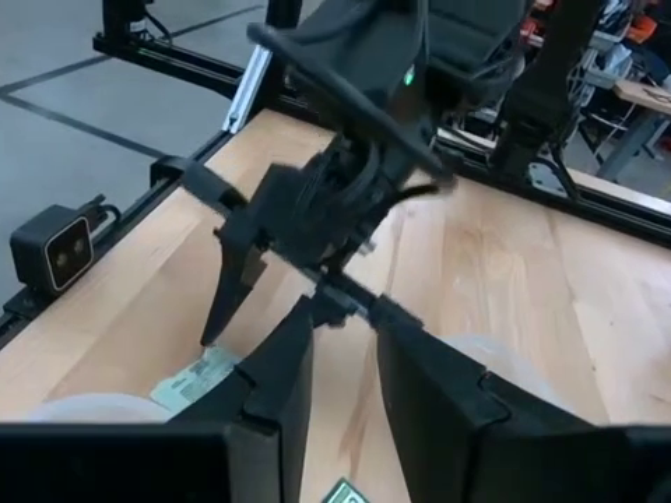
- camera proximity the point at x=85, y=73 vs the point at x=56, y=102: The point at x=56, y=102
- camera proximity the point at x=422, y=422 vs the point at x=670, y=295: The point at x=422, y=422
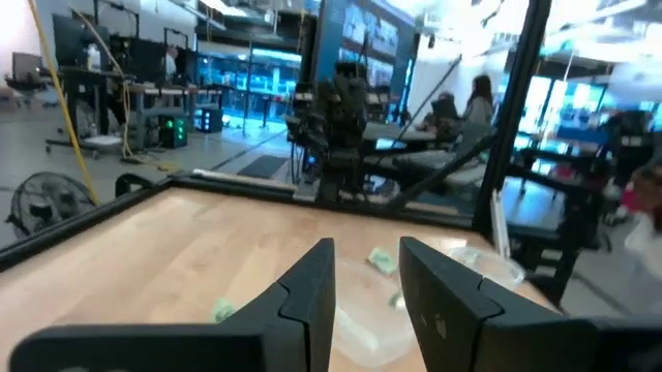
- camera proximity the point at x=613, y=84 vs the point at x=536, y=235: The point at x=536, y=235
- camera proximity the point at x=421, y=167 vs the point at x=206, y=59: The point at x=421, y=167
